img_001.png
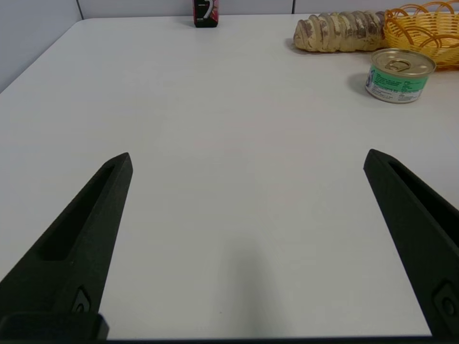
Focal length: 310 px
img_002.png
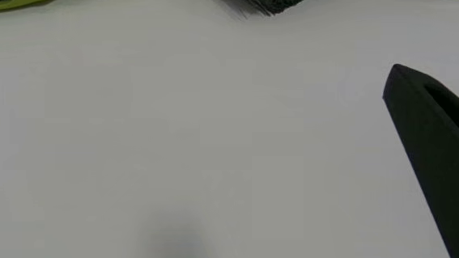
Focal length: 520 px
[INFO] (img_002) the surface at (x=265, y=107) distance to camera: 0.264 metres
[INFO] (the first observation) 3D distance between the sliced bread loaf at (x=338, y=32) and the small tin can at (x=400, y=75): 0.144 metres
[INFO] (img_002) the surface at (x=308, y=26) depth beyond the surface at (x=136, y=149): 0.085 metres
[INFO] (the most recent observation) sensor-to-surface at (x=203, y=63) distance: 0.284 metres
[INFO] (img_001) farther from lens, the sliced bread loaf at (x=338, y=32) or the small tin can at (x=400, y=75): the sliced bread loaf
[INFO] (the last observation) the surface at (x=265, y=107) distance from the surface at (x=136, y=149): 0.069 metres
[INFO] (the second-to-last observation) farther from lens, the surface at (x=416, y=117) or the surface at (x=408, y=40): the surface at (x=408, y=40)
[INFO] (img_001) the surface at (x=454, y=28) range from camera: 0.438 metres
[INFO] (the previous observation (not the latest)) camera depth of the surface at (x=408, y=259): 0.093 metres
